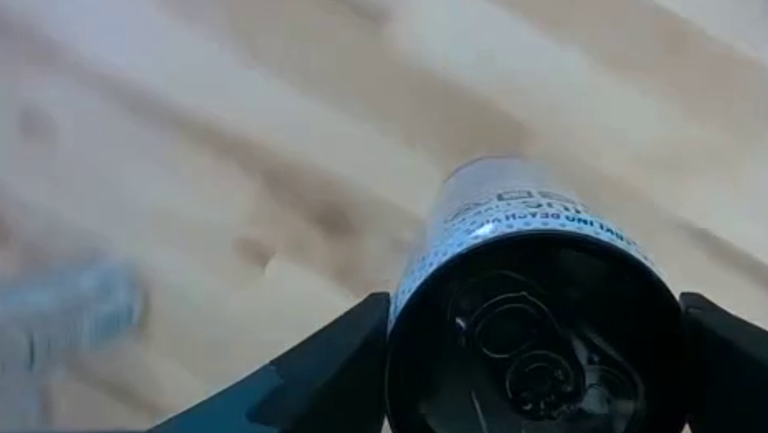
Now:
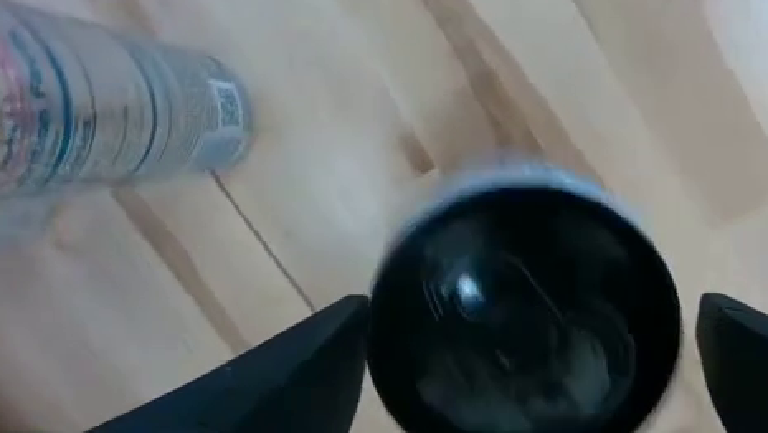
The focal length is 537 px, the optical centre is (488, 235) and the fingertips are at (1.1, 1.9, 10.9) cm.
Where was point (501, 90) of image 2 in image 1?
[286, 177]
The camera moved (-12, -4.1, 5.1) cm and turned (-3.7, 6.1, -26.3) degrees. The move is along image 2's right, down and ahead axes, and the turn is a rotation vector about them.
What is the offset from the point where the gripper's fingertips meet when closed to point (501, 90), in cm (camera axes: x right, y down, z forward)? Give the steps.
In image 1: (286, 177)
Lens distortion: small
Corrected for the turn = (286, 177) rotated by (3.7, -6.1, 26.3) degrees = (275, 37)
Disparity in x = 275 − 501 = -226 px
Pixels from centre = 275 − 488 = -213 px
Depth = (focal length × move right − pixels from centre × move ahead) ÷ disparity = (537 × (-12) − (-213) × 5.1) ÷ (-226) = (-6444 − (-1086.3)) ÷ (-226) = -5357.7 ÷ (-226) = 23.7 cm
Right of the camera = (x − centre x) × depth ÷ focal length = (501 − 488) × 23.7 ÷ 537 = 0.6 cm
Down from the camera = (y − centre y) × depth ÷ focal length = (90 − 235) × 23.7 ÷ 537 = -6.4 cm
Offset = (right, down, depth) − fingertips = (0.6, -6.4, 23.7) − (1.1, 1.9, 10.9) = (-0.5, -8.3, 12.8) cm
Between the fingers? no
